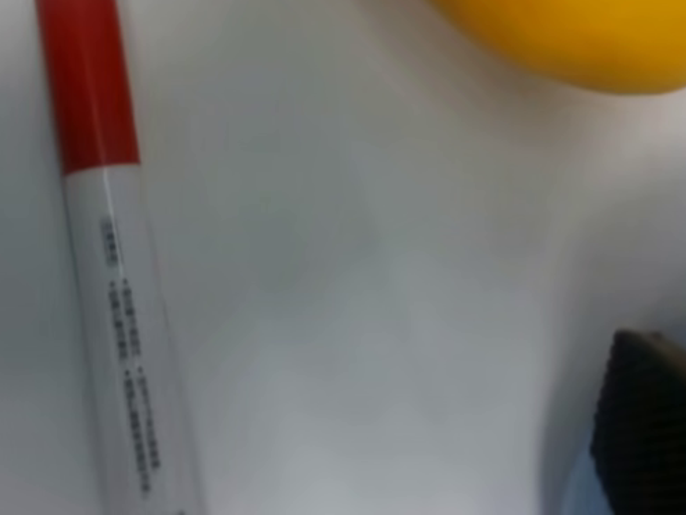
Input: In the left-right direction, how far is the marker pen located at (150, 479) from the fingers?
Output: For the marker pen located at (150, 479): 2.2 centimeters left.
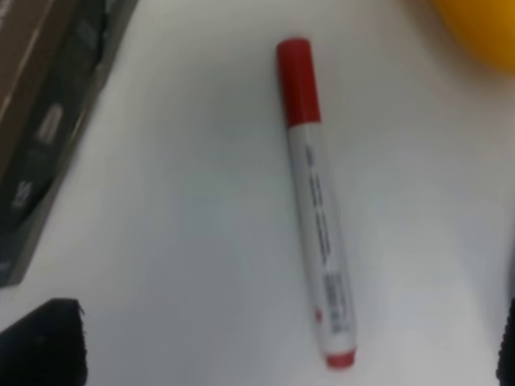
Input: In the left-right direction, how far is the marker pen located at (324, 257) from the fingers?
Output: For the marker pen located at (324, 257): 1.8 centimeters right.
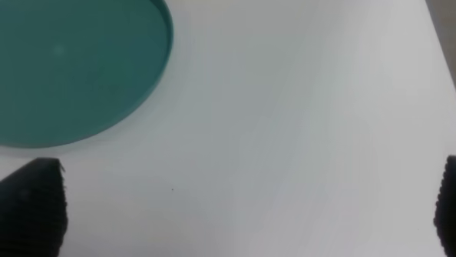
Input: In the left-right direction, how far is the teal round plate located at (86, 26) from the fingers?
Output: For the teal round plate located at (86, 26): 16.0 centimeters left.
